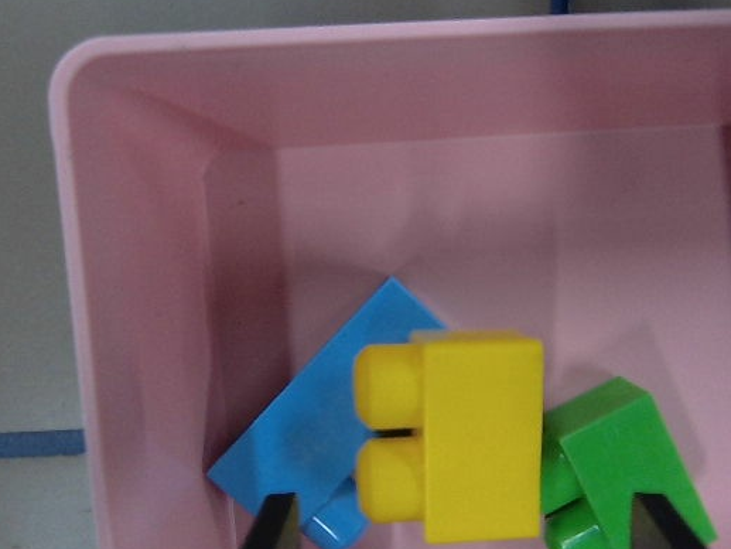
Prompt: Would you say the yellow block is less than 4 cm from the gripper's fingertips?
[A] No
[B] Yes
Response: B

